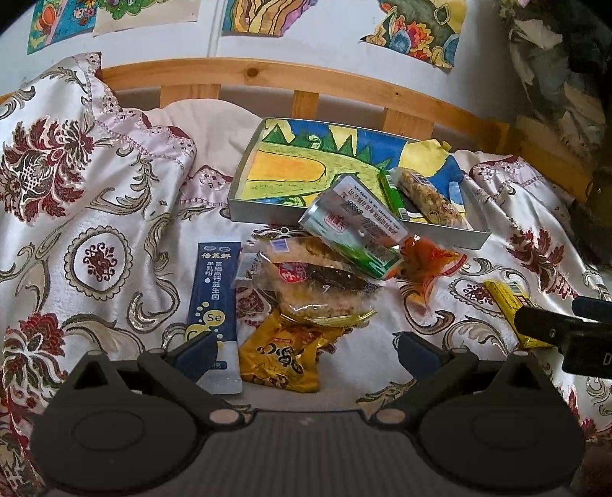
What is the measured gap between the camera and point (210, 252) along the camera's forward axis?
0.26 m

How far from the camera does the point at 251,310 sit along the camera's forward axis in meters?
0.23

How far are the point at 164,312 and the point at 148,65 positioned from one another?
1.578 ft

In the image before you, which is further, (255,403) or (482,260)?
(482,260)

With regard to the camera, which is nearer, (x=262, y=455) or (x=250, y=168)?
(x=262, y=455)

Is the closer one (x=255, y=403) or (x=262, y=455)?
(x=262, y=455)

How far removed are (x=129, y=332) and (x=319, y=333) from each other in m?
0.15

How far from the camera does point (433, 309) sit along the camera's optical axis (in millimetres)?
251

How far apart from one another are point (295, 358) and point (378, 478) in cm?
15.7

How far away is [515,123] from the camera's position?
1.853 feet

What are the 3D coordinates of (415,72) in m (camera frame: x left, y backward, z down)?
(-0.240, -0.496, -0.436)

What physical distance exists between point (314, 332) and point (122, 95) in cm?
56.0

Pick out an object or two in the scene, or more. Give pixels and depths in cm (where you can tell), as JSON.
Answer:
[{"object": "clear rice-cake pack", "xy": [318, 285]}, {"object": "metal tray", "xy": [268, 218], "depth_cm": 32.8}, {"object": "gold packet", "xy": [283, 358], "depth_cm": 18.9}, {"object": "floral satin bedspread", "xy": [77, 237], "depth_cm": 18.5}, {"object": "green-and-white pack", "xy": [356, 226], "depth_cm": 26.1}, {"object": "blue sachet", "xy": [214, 298], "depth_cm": 21.4}]

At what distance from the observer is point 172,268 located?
0.813 ft

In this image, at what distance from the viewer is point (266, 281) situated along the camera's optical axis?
0.24 metres

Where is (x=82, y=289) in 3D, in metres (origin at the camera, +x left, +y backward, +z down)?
(0.173, -0.166, 0.018)

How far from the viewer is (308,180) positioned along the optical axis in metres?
0.40

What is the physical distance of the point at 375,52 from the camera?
46.4cm
